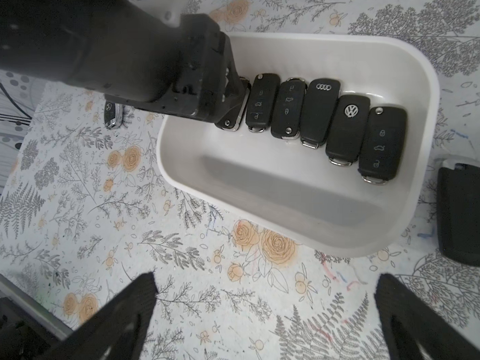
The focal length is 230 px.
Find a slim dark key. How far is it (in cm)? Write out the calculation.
Location: (323, 90)
Endpoints: (308, 146), (326, 78)
Apparent span = √((326 - 308)² + (146 - 78)²) = 70 px
True span ≈ 6.9 cm
Depth = focal length × true span / apparent span = 230 × 6.9 / 70 = 22.7 cm
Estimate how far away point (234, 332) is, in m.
0.235
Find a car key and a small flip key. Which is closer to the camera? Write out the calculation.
Car key: pixel (382, 145), depth ≈ 20.6 cm
Small flip key: pixel (265, 87), depth ≈ 27.0 cm
Depths: 20.6 < 27.0
Answer: car key
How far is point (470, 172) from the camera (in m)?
0.184
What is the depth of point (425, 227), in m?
0.197
